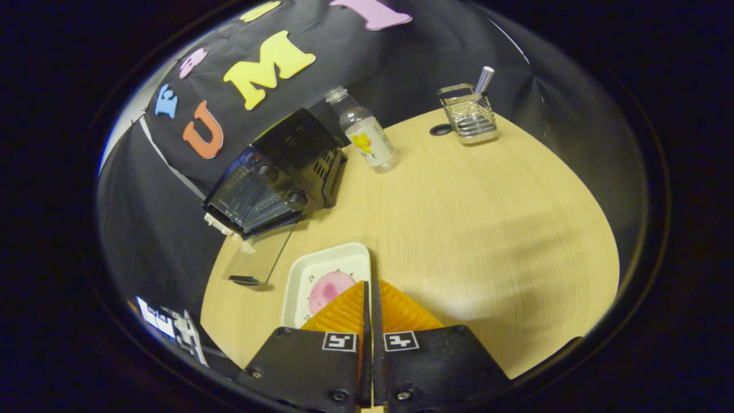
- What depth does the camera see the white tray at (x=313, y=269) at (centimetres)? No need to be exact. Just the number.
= 26
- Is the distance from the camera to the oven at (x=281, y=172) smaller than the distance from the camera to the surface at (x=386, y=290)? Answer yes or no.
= no
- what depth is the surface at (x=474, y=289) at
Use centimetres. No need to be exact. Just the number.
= 14
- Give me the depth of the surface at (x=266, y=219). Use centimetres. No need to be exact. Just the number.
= 42
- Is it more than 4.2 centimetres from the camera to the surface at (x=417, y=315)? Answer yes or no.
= yes
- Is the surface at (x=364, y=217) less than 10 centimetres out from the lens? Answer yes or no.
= no
